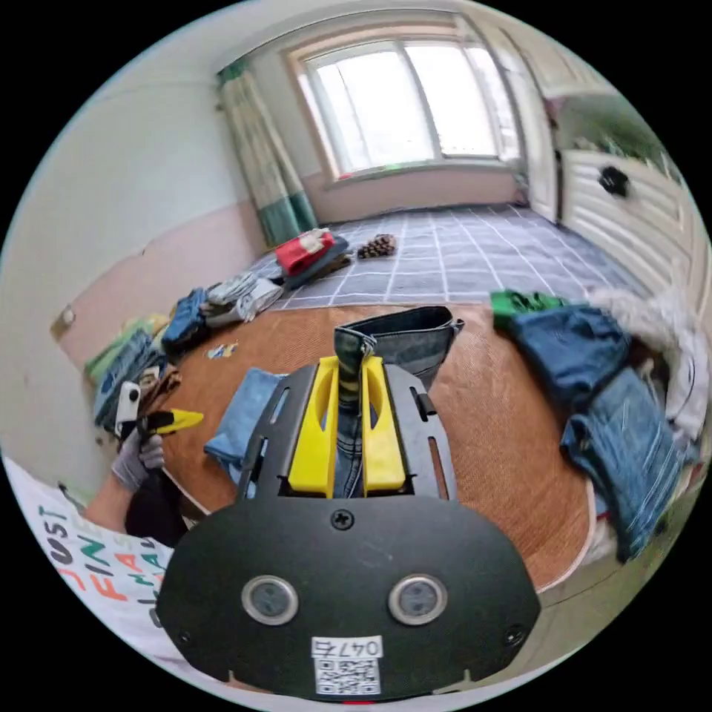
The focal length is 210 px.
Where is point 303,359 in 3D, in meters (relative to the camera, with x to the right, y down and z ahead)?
(-0.152, -0.010, 0.575)

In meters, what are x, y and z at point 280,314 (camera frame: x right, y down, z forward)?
(-0.310, -0.195, 0.794)

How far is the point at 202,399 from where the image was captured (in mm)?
555

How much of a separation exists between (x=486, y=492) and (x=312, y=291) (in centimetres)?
88.7

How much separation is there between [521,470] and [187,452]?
0.756m

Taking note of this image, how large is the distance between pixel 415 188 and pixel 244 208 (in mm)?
1638

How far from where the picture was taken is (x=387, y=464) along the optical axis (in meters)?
0.066

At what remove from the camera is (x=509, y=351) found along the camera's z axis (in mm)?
417

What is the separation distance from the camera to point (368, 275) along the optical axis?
84.8 cm

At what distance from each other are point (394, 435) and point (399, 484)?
0.063 feet

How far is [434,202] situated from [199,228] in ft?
6.718

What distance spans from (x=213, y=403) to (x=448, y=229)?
4.914ft

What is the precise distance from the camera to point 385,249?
3.224 feet

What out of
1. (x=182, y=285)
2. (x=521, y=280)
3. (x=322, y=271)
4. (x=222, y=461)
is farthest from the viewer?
(x=182, y=285)

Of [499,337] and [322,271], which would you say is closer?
[499,337]

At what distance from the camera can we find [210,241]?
1326mm

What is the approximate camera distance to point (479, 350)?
17.68 inches

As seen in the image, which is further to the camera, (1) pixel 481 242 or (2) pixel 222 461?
(1) pixel 481 242

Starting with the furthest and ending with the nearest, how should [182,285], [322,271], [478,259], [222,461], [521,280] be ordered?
1. [182,285]
2. [322,271]
3. [478,259]
4. [521,280]
5. [222,461]

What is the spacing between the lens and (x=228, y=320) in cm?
83.7

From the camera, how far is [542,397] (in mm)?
323

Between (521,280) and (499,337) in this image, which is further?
(521,280)

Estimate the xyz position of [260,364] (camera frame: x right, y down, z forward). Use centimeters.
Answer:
(-30.1, 0.5, 60.7)
